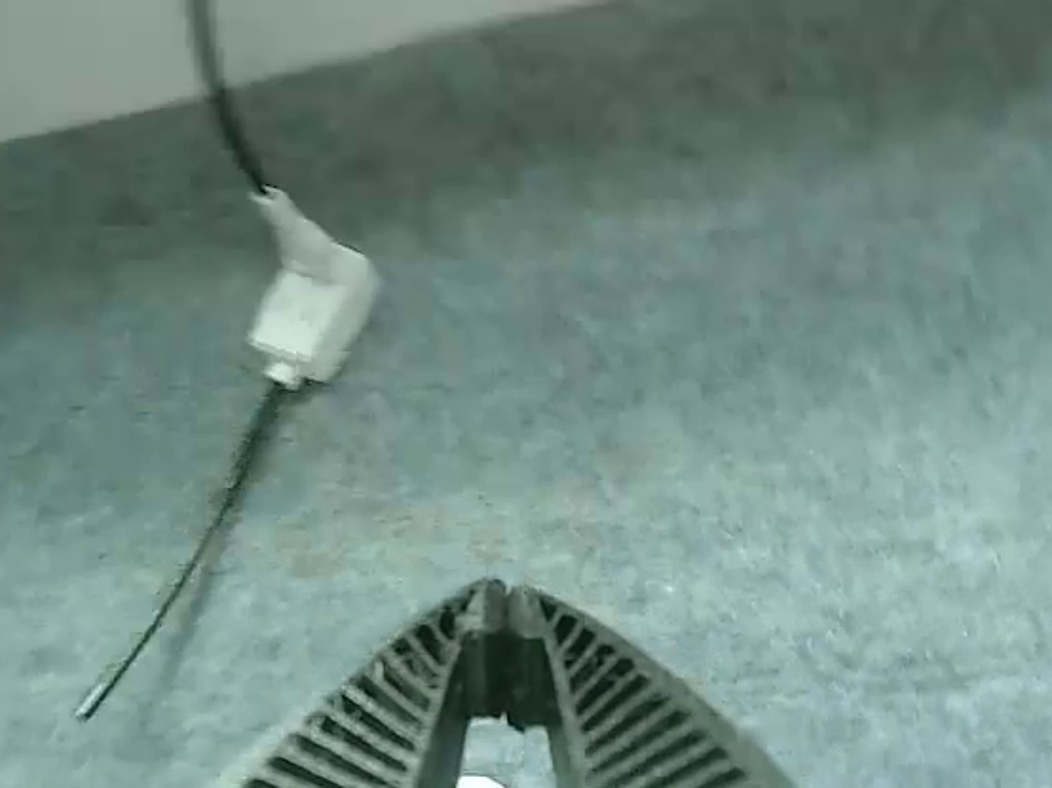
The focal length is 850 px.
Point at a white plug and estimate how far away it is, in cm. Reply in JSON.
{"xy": [316, 308], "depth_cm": 31.5}
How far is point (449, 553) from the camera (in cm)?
28.5
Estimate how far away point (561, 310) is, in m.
0.319
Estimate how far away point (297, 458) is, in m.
0.312
